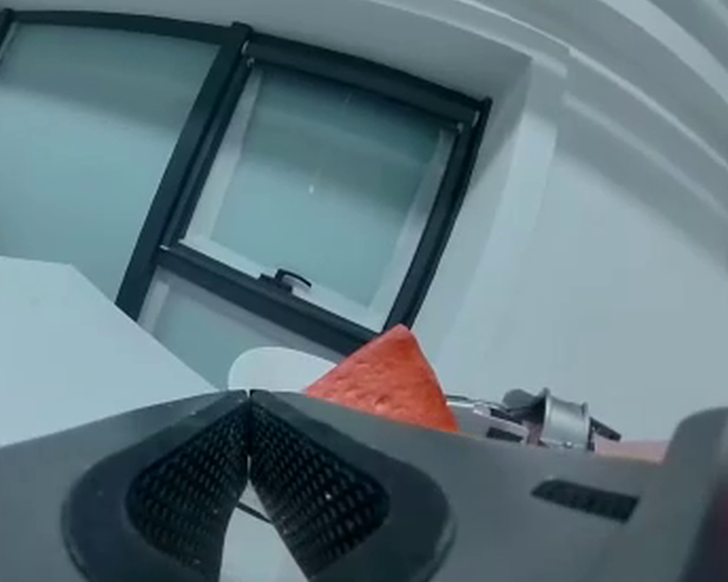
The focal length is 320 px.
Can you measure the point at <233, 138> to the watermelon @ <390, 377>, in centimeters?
Roughly 104.6 centimeters

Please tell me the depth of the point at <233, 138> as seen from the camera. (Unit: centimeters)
Roughly 94.8 centimeters

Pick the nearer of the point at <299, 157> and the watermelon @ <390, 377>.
The watermelon @ <390, 377>

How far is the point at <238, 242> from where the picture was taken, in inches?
Roughly 39.7 inches

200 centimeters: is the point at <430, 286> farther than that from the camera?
No

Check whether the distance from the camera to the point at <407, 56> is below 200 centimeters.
Yes

